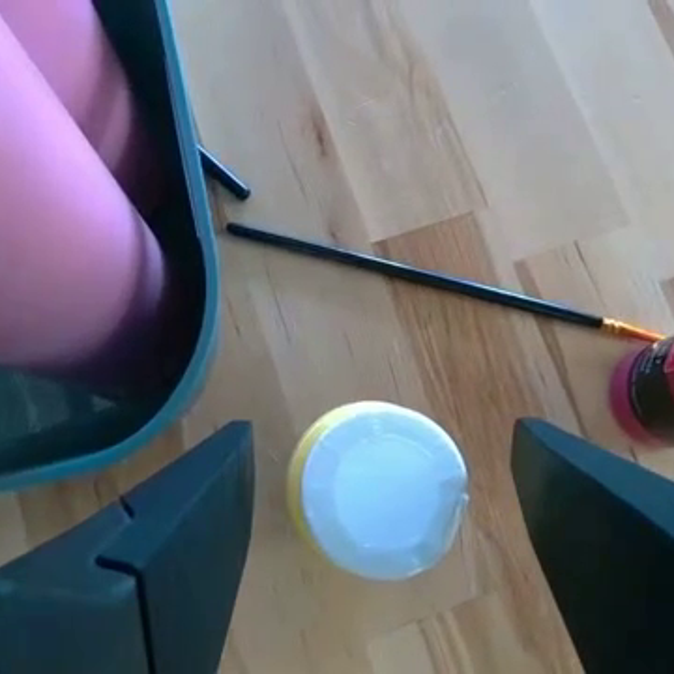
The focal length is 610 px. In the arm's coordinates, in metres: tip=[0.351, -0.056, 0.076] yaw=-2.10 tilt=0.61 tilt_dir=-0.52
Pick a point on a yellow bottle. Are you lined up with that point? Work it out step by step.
Yellow bottle: at (380, 489)
Where the gripper would land if lowered vertically: (396, 440)
Error right in the picture ≈ -0.004 m
Error up in the picture ≈ -0.008 m
Picture right, in the arm's axes = (cos(yaw), sin(yaw)) = (cos(-2.10), sin(-2.10)) = (-0.505, -0.863)
Picture up, in the arm's axes = (-sin(yaw), cos(yaw)) = (0.863, -0.505)
Move = error right × picture right + error up × picture up = -0.004 × (-0.505, -0.863) + (-0.008) × (0.863, -0.505) = (-0.005, 0.007) m
Target = tip + move = (0.351, -0.056) + (-0.005, 0.007) = (0.346, -0.049) m
Distance to move = √((-0.005)² + 0.007²) = 0.009 m
Lined up (within 0.02 m)? 0.009 < 0.02, so yes
